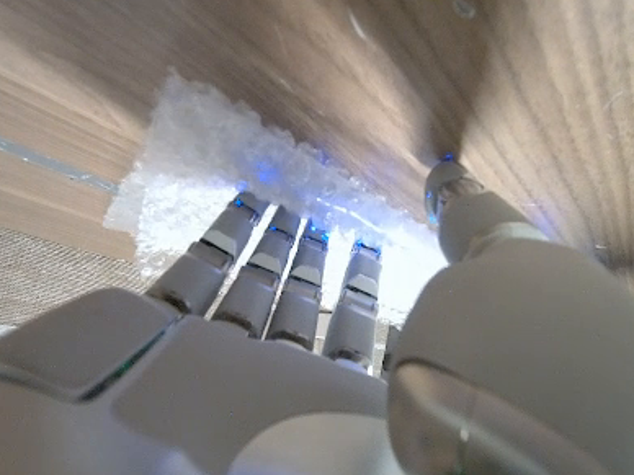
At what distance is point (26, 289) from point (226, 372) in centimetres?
45.8

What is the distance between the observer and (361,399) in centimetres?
6.2

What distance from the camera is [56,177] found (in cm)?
16.8

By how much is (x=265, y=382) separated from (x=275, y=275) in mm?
51

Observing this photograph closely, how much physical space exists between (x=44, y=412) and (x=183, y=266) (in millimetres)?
52

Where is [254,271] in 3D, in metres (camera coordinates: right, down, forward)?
(-0.019, 0.010, 0.109)

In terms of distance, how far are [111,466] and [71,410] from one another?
1.0cm

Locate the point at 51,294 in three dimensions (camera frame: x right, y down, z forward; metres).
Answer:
(-0.304, 0.061, 0.416)

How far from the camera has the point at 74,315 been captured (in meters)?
0.064

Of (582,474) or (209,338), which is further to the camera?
(209,338)

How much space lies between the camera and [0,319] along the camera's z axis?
15.11 inches

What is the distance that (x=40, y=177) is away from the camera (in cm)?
17.0

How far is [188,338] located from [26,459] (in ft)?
0.086

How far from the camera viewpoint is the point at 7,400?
0.168ft

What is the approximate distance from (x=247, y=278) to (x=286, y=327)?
18mm

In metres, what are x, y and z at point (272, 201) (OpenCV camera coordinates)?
(-0.016, -0.012, 0.131)

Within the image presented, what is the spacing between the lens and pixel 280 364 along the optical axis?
0.065 meters

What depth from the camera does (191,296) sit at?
0.093m

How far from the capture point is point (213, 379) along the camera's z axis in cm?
6.2
